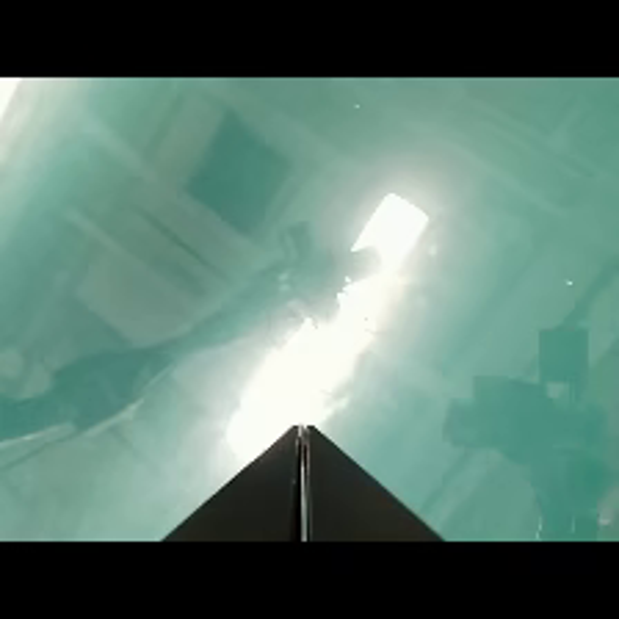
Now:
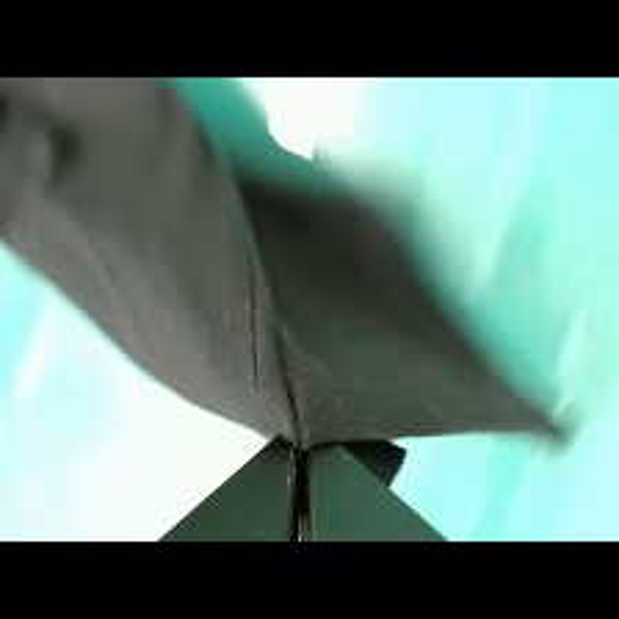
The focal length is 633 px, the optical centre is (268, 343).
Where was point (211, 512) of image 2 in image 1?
on the gripper
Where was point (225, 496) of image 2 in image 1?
on the gripper
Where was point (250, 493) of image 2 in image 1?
on the gripper
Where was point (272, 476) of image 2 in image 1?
on the gripper
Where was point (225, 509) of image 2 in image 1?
on the gripper
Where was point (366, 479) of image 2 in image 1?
on the gripper
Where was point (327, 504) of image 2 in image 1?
on the gripper
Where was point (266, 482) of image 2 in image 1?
on the gripper
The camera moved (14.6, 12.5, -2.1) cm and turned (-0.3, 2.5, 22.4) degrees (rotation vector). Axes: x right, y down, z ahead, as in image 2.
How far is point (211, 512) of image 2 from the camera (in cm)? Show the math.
In image 1: it moves with the camera, so can't triangulate
Estimated depth ≈ 11.7 cm
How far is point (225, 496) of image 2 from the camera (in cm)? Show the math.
In image 1: it moves with the camera, so can't triangulate
Estimated depth ≈ 12.5 cm
